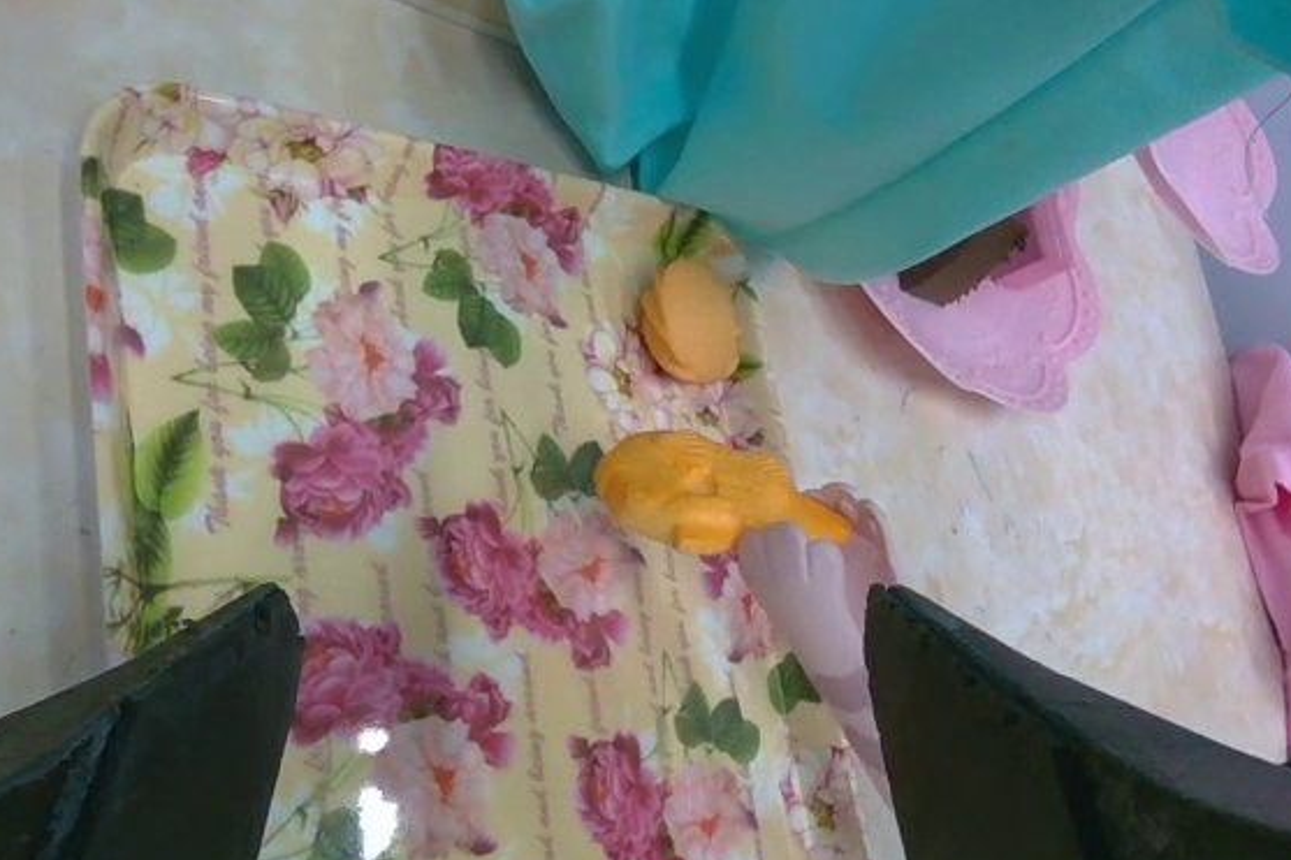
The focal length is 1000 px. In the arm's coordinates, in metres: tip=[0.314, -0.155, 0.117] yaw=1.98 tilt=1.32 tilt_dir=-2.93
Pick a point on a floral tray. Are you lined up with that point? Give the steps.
Floral tray: pixel (559, 828)
Where the gripper would land, going straight down: (313, 702)
Gap right in the picture ≈ 0.069 m
Gap up in the picture ≈ -0.024 m
Picture right, in the arm's axes = (cos(yaw), sin(yaw)) = (cos(1.98), sin(1.98)) = (-0.398, 0.917)
Picture up, in the arm's axes = (-sin(yaw), cos(yaw)) = (-0.917, -0.398)
Move = gap right × picture right + gap up × picture up = 0.069 × (-0.398, 0.917) + (-0.024) × (-0.917, -0.398) = (-0.005, 0.073) m
New position = tip + move = (0.314, -0.155) + (-0.005, 0.073) = (0.309, -0.082) m
Distance to move = √((-0.005)² + 0.073²) = 0.073 m
Lined up (within 0.02 m)? 0.073 ≥ 0.02, so no
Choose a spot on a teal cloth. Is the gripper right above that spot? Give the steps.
Teal cloth: pixel (854, 84)
Where the gripper would land, going straight down: (313, 702)
Gap right in the picture ≈ 0.070 m
Gap up in the picture ≈ 0.132 m
Picture right, in the arm's axes = (cos(yaw), sin(yaw)) = (cos(1.98), sin(1.98)) = (-0.398, 0.917)
Picture up, in the arm's axes = (-sin(yaw), cos(yaw)) = (-0.917, -0.398)
Move = gap right × picture right + gap up × picture up = 0.070 × (-0.398, 0.917) + 0.132 × (-0.917, -0.398) = (-0.149, 0.012) m
New position = tip + move = (0.314, -0.155) + (-0.149, 0.012) = (0.165, -0.143) m
Distance to move = √((-0.149)² + 0.012²) = 0.149 m
Lined up (within 0.02 m)? 0.149 ≥ 0.02, so no
